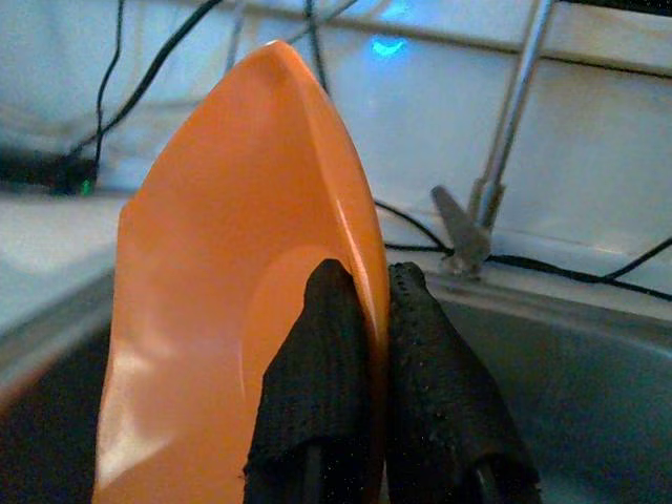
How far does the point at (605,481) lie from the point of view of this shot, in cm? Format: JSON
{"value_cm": 37.4}
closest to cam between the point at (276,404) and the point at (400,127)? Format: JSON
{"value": "point at (276,404)"}
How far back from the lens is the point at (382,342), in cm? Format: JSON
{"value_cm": 7.0}
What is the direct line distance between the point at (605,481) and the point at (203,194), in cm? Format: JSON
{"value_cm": 42.4}
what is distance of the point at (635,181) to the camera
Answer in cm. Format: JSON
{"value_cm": 41.6}
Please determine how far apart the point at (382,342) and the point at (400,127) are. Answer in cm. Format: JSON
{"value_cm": 38.5}
